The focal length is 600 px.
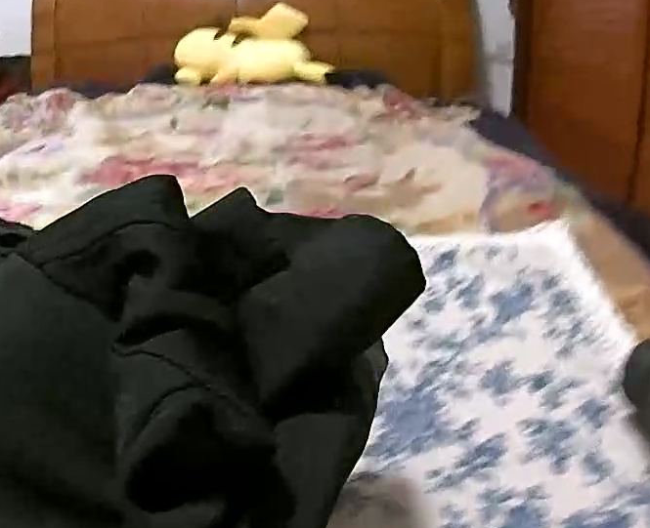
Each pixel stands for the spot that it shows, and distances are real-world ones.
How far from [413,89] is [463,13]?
320 mm

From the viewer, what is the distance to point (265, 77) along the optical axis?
1.655 meters

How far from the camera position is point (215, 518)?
0.091 m

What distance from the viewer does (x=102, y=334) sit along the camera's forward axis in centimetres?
12.5

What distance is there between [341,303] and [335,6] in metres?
1.848

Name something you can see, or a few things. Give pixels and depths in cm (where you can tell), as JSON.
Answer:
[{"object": "black garment", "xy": [0, 438], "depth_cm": 10.6}, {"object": "blue-flowered white bed sheet", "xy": [527, 460]}]

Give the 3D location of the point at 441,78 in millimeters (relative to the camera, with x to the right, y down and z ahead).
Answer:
(381, -595, 1861)

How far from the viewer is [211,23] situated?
1.770m

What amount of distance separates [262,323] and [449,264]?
0.355 metres

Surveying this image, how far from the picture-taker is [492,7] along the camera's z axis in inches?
72.03

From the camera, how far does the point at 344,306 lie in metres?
0.126

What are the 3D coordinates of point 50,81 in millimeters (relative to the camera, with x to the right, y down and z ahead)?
(-853, -616, 1754)

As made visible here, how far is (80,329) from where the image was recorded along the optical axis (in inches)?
4.88

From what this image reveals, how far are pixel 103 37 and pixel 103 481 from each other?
6.318ft

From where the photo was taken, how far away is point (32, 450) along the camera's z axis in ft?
0.349
